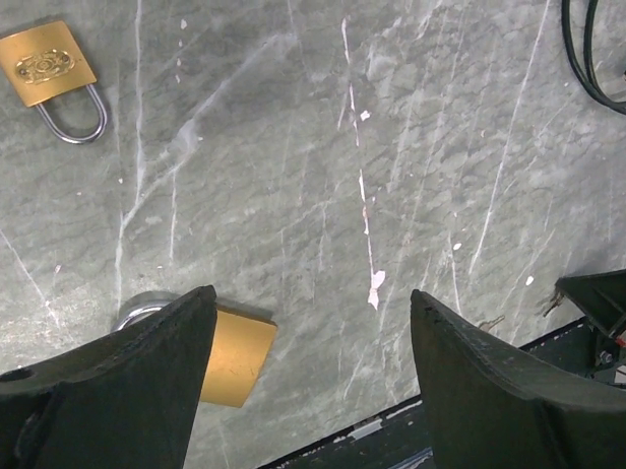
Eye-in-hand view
What side-to-side motion aligns the claw with the brass padlock at <42, 61>? Answer: Left: 13.8cm
Ignoring left-right and up-down, how far ahead of the fingers along the gripper's axis is the brass padlock at <42, 61>? Answer: 12.5cm
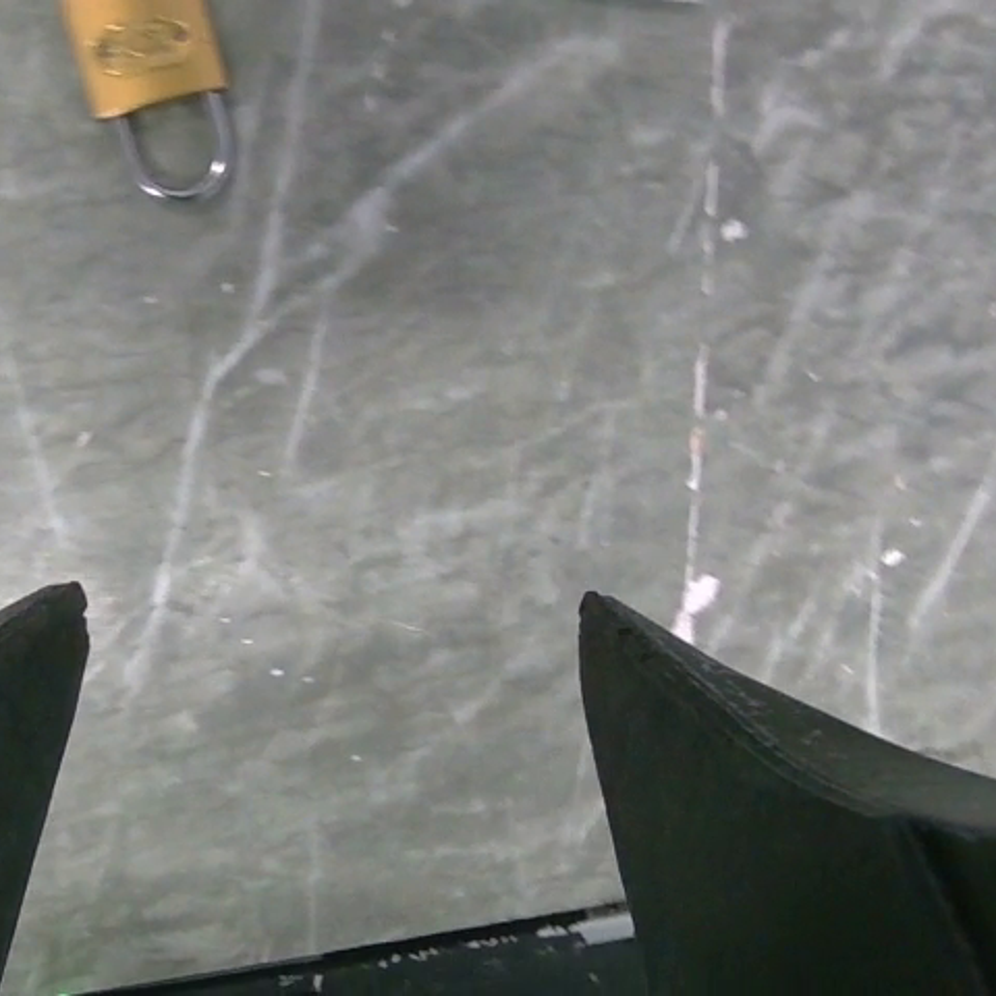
What side-to-side motion aligns the claw with the small padlock at <140, 40>? Answer: Left: 5.5cm
Ignoring left-right and up-down, how far ahead of the fingers along the gripper's axis is the small padlock at <140, 40>? Answer: 16.1cm
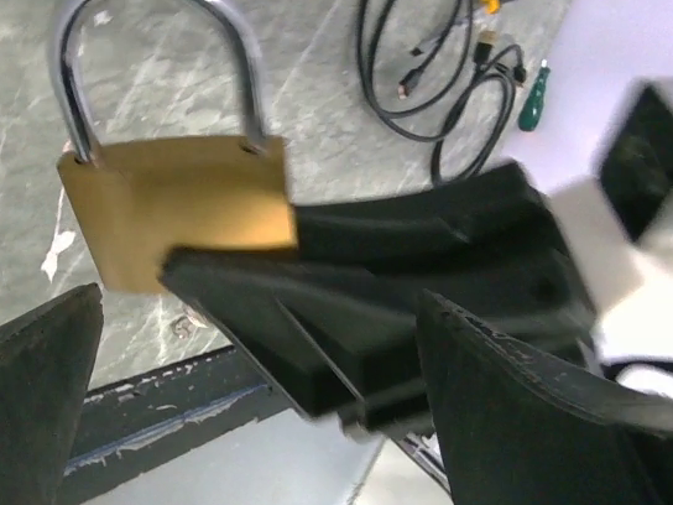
What side-to-side motion aligns the claw with the brass padlock at <171, 193>? Answer: Left: 2.5cm
Ignoring left-right and up-down, how far ahead of the fingers along the gripper's axis is the brass padlock at <171, 193>? Answer: 2.4cm
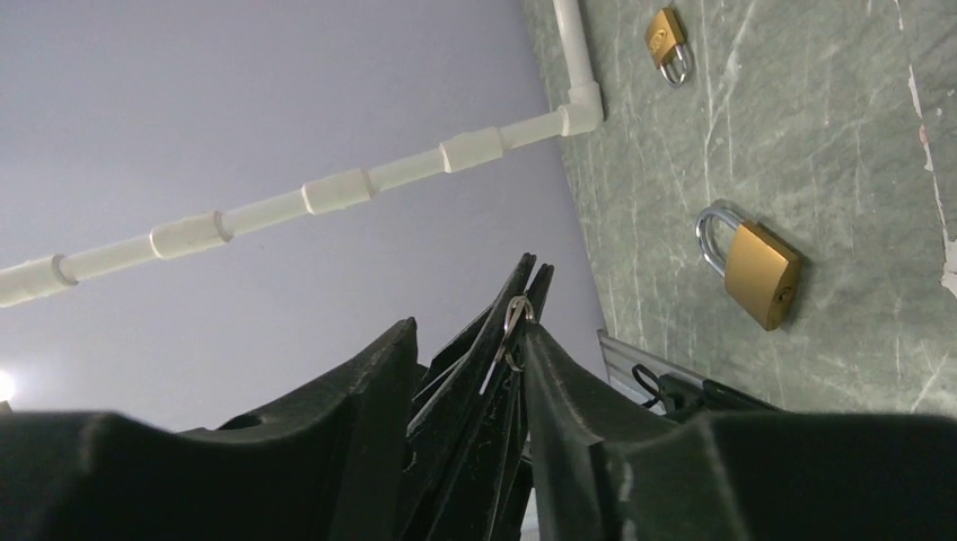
What side-to-side motion aligns the claw with the silver shackle at <716, 211>? Answer: Right: 18.5cm
Ignoring left-right and up-down, how far ahead of the fingers along the gripper's axis is the brass padlock at <663, 34>? Answer: 30.7cm
